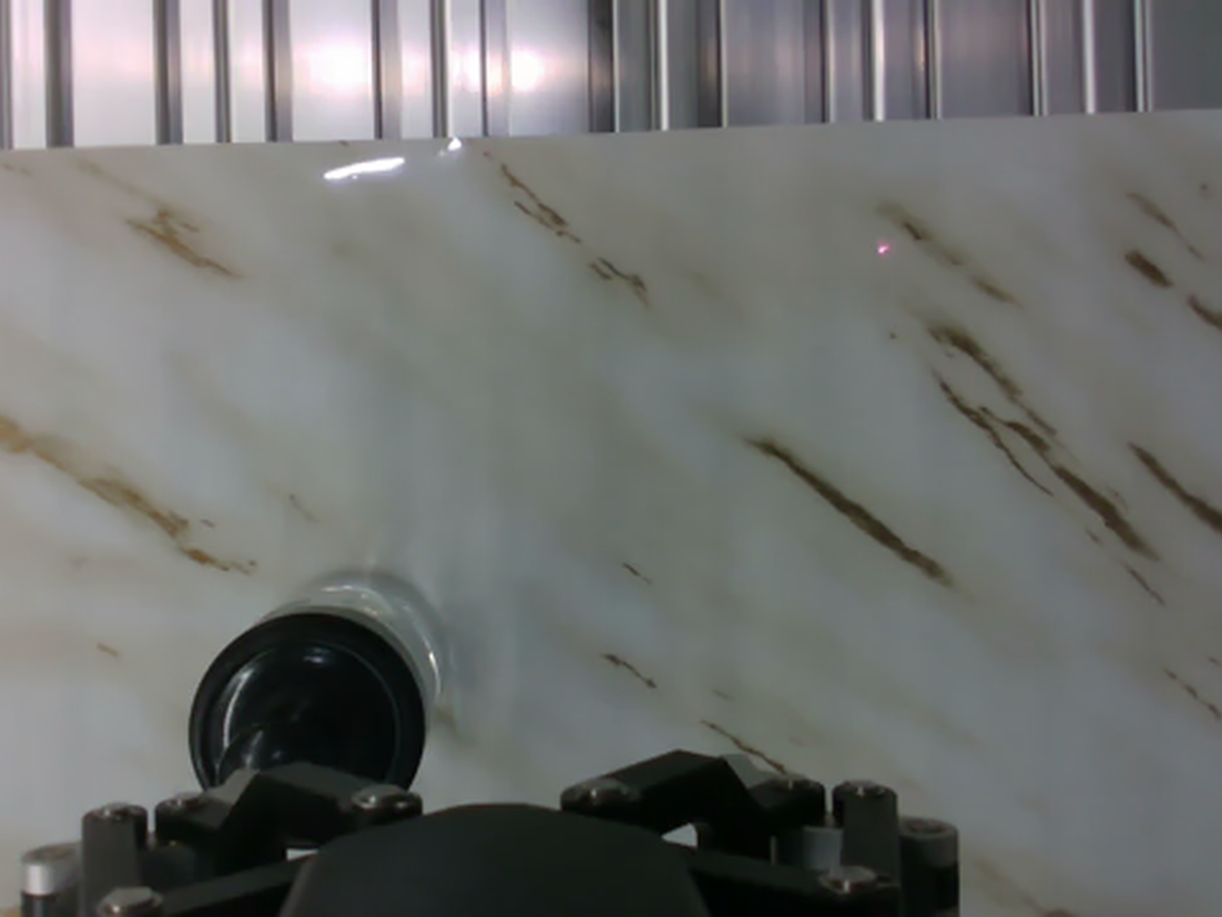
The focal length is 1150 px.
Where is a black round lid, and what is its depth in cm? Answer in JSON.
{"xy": [309, 699], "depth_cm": 30.4}
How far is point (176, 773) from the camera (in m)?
0.428
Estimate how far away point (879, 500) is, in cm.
43.4
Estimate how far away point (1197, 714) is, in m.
0.438
